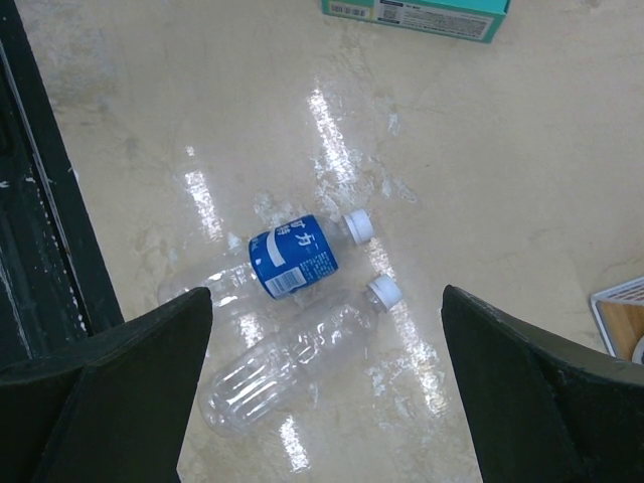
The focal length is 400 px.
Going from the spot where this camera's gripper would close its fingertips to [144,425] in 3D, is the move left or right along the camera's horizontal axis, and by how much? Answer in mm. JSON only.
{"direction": "left", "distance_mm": 44}

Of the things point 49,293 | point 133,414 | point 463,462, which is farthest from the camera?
point 49,293

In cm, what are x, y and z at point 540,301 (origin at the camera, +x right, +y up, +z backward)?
(21.6, -5.5, -40.3)

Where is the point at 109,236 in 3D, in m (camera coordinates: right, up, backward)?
(-0.240, 0.012, -0.427)

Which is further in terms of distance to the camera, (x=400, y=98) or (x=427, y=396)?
(x=400, y=98)

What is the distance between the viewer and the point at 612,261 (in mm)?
403

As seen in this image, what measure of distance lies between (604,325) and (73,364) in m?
0.455

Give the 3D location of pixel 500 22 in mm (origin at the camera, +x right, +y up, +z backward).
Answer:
(170, 225, -391)

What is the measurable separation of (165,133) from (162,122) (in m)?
0.013

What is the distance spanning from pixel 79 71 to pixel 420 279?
1.456 ft

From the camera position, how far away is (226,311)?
0.385 metres

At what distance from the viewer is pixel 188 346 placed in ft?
0.414

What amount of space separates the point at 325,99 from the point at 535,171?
0.776 feet

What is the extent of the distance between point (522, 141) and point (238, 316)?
35.0 cm

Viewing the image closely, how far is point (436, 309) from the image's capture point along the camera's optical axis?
1.334 ft

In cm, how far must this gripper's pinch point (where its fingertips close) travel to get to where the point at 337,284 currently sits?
26.5

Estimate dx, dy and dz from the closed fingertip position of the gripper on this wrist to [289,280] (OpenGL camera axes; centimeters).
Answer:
(-3.5, -1.2, -21.0)

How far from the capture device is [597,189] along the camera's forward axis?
0.410 m

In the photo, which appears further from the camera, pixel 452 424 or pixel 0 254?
pixel 0 254

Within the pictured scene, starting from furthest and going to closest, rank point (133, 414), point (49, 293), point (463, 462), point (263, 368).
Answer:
1. point (49, 293)
2. point (463, 462)
3. point (263, 368)
4. point (133, 414)

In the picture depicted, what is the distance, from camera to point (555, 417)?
73 mm

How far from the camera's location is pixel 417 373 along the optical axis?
402 millimetres

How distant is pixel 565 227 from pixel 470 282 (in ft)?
0.375

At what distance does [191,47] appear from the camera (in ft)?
1.445

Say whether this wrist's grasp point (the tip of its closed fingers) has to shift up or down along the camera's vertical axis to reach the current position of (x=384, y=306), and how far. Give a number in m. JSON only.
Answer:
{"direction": "down", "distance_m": 0.037}

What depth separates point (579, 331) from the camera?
1.308 ft

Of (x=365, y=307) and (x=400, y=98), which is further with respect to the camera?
(x=400, y=98)
